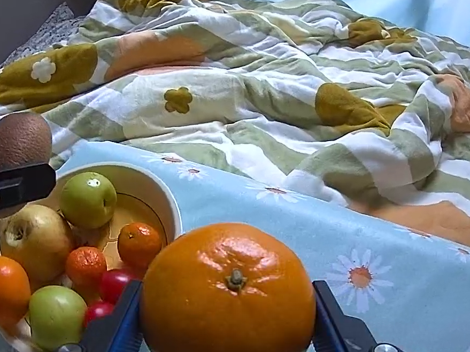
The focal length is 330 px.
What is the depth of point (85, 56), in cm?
75.9
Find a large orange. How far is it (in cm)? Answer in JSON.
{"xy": [228, 304], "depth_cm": 8.6}
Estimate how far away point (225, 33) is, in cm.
77.7
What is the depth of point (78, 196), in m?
0.272
